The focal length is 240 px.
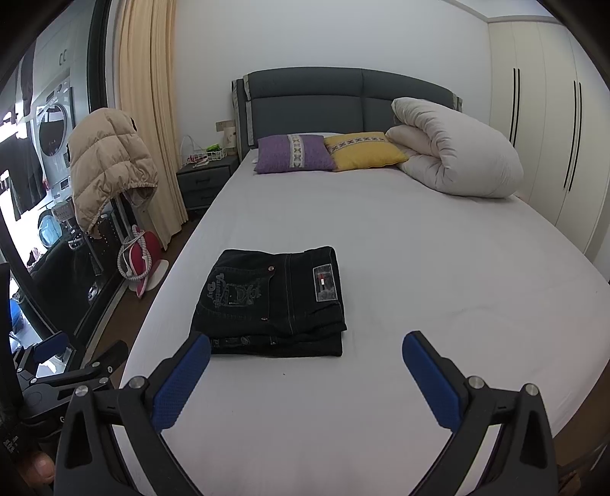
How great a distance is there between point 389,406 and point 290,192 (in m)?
0.81

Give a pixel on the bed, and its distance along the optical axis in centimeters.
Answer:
[419,267], 52.7 centimeters

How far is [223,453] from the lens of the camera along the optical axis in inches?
9.03

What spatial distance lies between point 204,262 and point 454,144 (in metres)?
1.03

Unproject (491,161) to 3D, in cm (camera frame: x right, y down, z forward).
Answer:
(84.8, -45.8, 74.7)

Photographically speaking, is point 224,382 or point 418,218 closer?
point 224,382

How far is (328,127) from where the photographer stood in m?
1.65

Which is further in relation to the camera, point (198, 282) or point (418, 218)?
point (418, 218)

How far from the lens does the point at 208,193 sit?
1.71 meters

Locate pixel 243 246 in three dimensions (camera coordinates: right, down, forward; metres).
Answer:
(-0.163, -0.042, 0.613)

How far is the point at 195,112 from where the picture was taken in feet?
5.05

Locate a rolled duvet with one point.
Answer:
[454, 157]

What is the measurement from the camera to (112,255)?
118.8 cm

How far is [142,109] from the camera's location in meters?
1.00

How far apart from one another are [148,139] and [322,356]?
1642 mm

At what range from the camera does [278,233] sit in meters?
0.66

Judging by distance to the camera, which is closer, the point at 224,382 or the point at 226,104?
the point at 224,382

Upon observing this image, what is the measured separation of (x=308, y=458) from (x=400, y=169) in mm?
1364

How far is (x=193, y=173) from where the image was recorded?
158.1 cm
